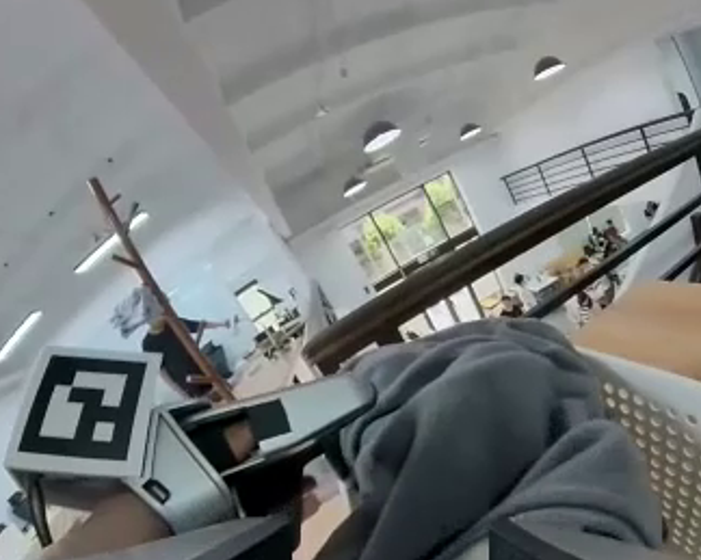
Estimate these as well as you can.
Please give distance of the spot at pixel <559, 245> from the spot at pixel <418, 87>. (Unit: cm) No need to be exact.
I get 416 centimeters.
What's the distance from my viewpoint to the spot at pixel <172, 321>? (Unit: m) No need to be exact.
Roughly 0.90 meters from the viewpoint.
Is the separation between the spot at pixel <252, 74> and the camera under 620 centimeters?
yes
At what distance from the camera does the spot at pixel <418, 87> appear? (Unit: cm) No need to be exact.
I'd say 529 centimeters.
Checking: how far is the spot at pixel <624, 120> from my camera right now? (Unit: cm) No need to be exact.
Approximately 413 centimeters.
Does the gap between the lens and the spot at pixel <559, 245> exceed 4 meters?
yes
